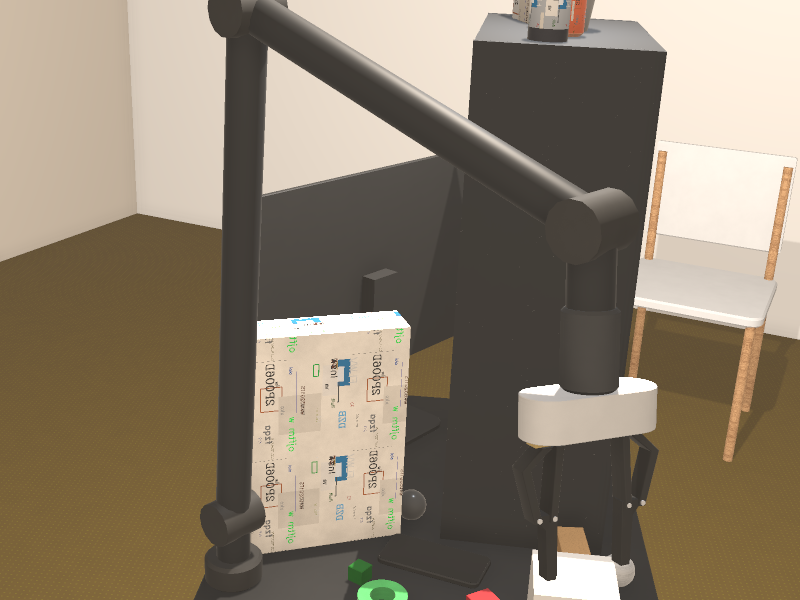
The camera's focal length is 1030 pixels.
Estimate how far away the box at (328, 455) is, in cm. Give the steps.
Physical size ≈ 32.0 cm
Edges: (325, 544), (334, 315)
Size in the image = sqrt((334 - 325)^2 + (544 - 315)^2) = 229 px
Depth = focal length * physical size / size in the image = 1030 * 32.0 / 229 = 143.9 cm
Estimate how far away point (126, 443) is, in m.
3.019
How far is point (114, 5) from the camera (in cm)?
482.0
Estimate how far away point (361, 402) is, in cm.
134.0
